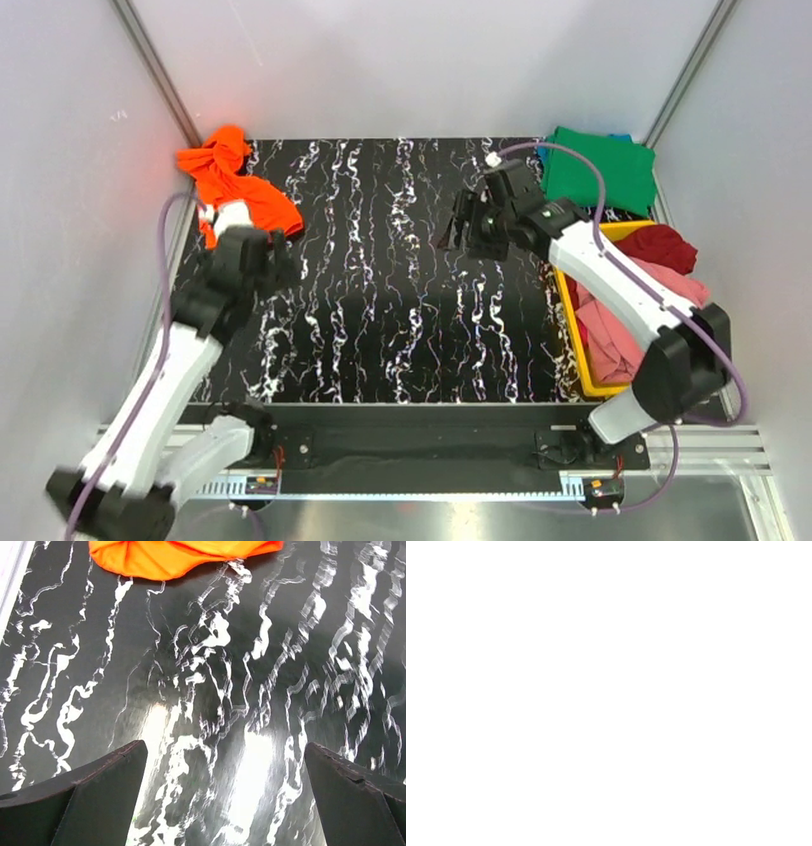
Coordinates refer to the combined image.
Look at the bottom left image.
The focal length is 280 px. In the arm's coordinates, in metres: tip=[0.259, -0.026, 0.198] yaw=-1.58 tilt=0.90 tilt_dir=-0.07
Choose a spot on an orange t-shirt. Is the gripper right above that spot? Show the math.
Orange t-shirt: at (172, 555)
Spot straight below the gripper: (214, 736)
Error right in the image ≈ -0.052 m
Error up in the image ≈ 0.207 m
Image right, in the arm's axes = (cos(yaw), sin(yaw)) = (cos(-1.58), sin(-1.58)) = (-0.009, -1.000)
Image up, in the arm's axes = (-sin(yaw), cos(yaw)) = (1.000, -0.009)
Move = error right × image right + error up × image up = -0.052 × (-0.009, -1.000) + 0.207 × (1.000, -0.009) = (0.207, 0.050) m
Target = tip + move = (0.259, -0.026) + (0.207, 0.050) = (0.466, 0.024) m
Length of the move = √(0.207² + 0.050²) = 0.213 m
Lined up (within 0.02 m)? 0.213 ≥ 0.02, so no
